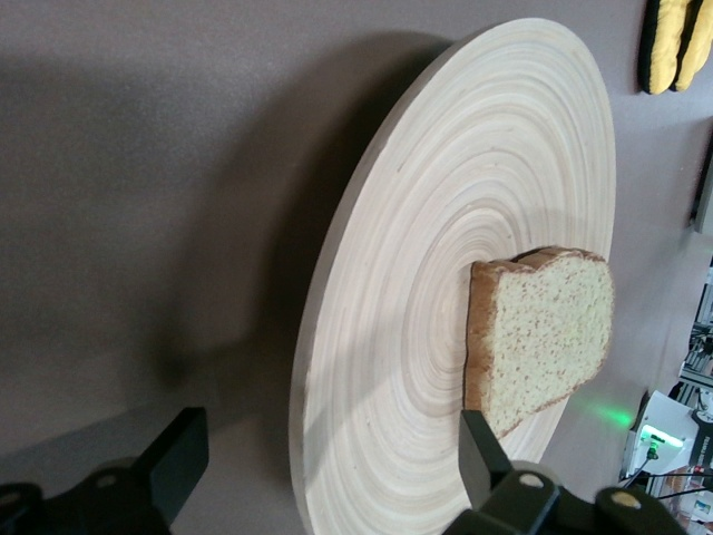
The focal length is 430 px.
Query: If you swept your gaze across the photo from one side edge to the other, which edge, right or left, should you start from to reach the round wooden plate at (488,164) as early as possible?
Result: right
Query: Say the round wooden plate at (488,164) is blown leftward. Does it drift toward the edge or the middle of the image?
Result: the middle
